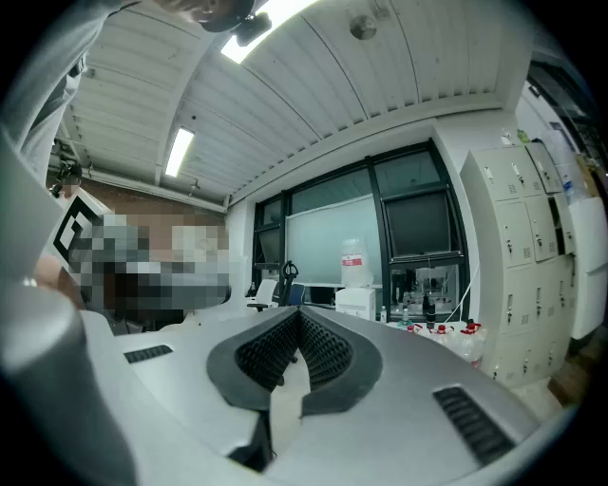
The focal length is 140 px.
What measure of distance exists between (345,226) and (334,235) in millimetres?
209

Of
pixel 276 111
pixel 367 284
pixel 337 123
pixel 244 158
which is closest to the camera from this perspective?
pixel 367 284

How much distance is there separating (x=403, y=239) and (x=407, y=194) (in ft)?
1.812

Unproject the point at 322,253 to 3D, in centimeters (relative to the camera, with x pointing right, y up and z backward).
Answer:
(30.5, -24.2, -217.7)

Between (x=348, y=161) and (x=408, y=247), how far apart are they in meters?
1.495

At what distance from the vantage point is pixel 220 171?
98.98 inches

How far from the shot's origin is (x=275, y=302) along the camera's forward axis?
8.498 feet

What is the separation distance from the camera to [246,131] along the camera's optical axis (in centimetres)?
168.7

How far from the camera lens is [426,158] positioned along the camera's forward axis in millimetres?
1443

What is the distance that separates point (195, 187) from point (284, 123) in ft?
6.781

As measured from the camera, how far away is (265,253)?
10.145ft

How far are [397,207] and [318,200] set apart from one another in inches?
50.65

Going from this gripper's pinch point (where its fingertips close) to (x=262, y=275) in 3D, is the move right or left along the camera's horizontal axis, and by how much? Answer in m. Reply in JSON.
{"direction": "left", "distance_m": 0.890}

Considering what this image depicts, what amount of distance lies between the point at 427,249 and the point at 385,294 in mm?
736

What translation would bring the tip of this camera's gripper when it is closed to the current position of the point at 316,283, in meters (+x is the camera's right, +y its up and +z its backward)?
(0.226, -0.650, -2.054)

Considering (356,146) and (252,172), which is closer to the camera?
(356,146)

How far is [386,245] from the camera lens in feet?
5.034

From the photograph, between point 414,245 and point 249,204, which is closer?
point 414,245

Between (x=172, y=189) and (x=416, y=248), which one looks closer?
(x=416, y=248)

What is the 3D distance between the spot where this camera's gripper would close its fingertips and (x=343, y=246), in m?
1.247

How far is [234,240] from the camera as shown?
328.6cm

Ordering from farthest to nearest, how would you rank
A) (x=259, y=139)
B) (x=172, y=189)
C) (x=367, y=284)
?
(x=172, y=189)
(x=259, y=139)
(x=367, y=284)

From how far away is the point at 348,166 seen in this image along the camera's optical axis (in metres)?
2.071

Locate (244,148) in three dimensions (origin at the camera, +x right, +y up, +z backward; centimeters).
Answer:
(-94.6, 146.4, -201.5)

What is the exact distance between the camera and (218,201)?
3.576 m

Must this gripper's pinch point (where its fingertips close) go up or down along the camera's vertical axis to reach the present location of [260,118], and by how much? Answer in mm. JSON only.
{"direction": "up", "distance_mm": 1618}

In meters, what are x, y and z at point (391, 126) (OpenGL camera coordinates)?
(1.113, 1.395, -1.341)
